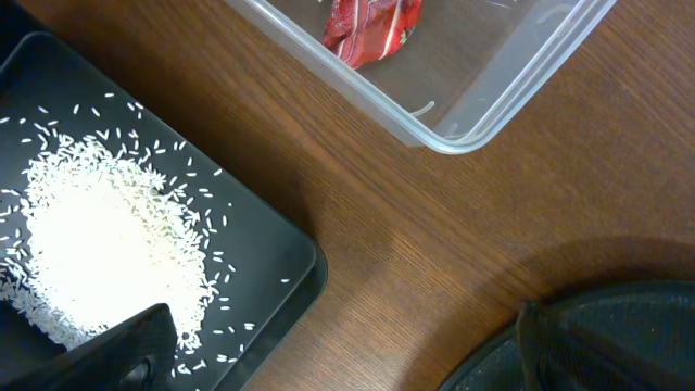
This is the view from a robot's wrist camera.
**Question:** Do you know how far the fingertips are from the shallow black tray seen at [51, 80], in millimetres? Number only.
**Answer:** 269

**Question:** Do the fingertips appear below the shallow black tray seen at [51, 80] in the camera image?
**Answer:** yes

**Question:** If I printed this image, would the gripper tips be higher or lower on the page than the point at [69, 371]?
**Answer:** higher

